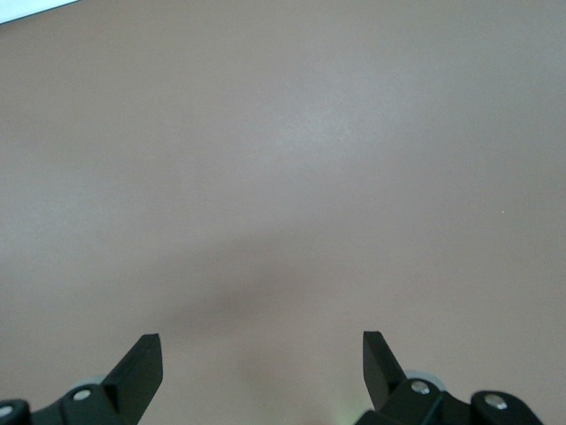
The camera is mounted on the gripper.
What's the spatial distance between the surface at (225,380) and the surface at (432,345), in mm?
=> 419
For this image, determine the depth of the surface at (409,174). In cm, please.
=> 64.0
